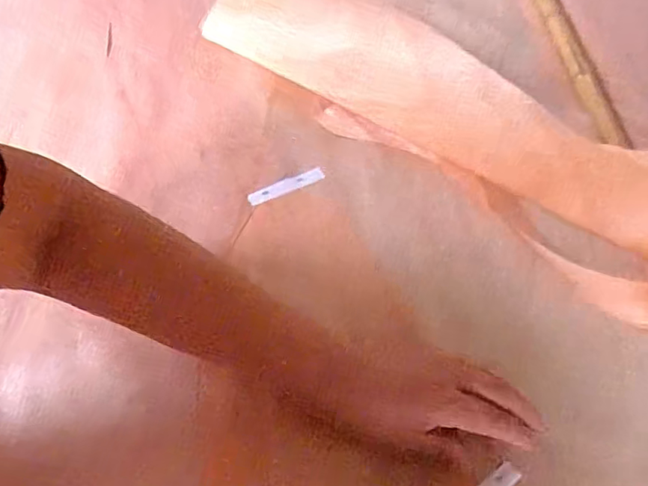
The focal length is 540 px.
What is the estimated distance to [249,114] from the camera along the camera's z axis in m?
0.527

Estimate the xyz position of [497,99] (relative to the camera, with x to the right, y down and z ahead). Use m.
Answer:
(0.140, -0.116, 0.437)

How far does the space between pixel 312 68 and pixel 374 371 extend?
12.21 inches

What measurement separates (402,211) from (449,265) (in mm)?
62

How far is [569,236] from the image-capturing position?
42.8cm

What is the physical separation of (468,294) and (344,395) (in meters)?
0.140

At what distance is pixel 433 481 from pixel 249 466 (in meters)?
0.120

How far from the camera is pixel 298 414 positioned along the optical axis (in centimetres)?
35.7

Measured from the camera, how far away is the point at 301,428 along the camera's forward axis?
1.169 ft

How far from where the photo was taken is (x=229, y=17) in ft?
1.906

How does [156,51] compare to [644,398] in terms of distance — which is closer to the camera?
[644,398]

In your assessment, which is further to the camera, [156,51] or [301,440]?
[156,51]

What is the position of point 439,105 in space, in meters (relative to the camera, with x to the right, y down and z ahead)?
(0.101, -0.120, 0.470)

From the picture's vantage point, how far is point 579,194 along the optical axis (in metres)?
0.420

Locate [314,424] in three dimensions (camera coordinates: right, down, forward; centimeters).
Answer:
(-0.6, 11.9, 35.5)

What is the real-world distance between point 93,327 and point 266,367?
215mm

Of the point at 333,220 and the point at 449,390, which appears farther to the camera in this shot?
the point at 333,220

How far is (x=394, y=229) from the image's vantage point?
18.14 inches

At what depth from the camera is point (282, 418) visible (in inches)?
14.14

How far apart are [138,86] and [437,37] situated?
0.993ft

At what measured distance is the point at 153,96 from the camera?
1.801ft

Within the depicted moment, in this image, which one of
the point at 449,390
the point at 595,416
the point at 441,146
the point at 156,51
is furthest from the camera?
the point at 156,51

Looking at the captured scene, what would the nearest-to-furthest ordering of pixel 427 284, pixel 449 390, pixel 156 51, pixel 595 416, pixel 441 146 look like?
pixel 449 390 < pixel 595 416 < pixel 427 284 < pixel 441 146 < pixel 156 51
